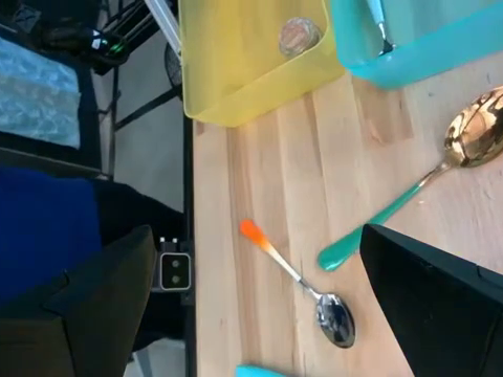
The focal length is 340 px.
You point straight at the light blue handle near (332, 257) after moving 8.1 cm right and 11.6 cm down.
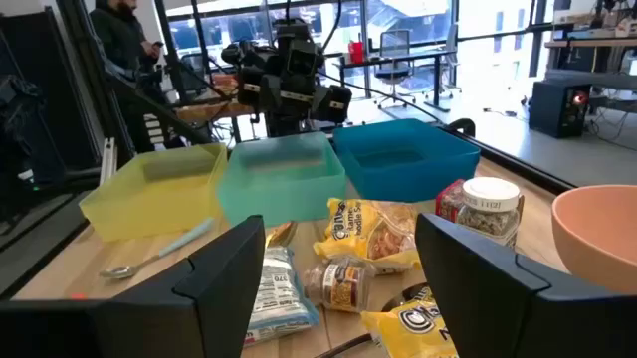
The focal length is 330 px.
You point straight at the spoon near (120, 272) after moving 25.3 cm left and 19.4 cm down.
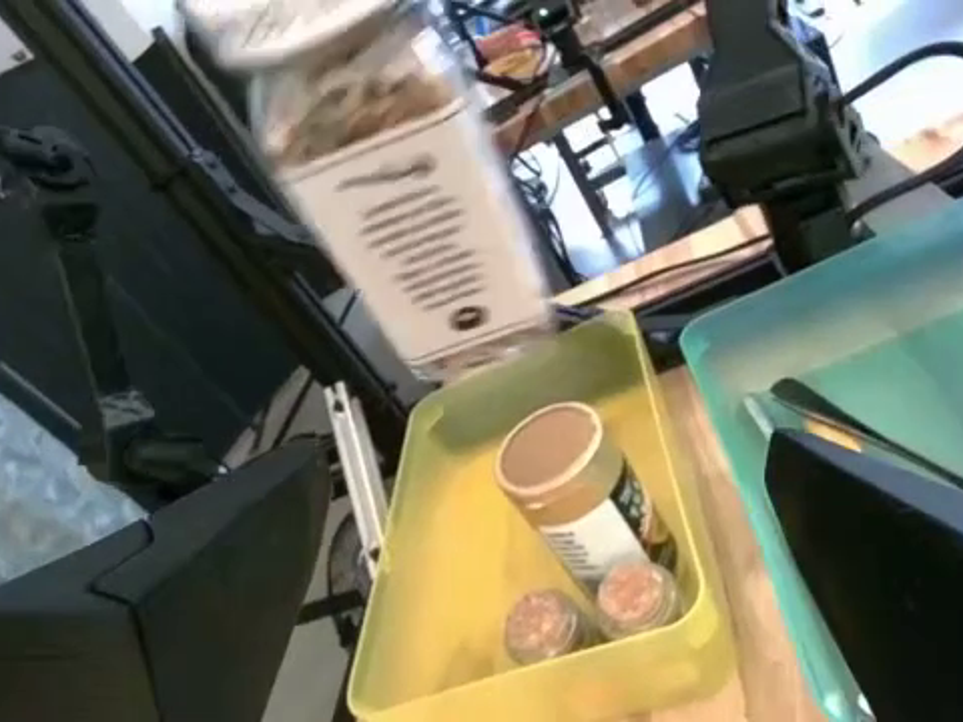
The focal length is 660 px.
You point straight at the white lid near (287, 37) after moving 5.0 cm left and 6.9 cm up.
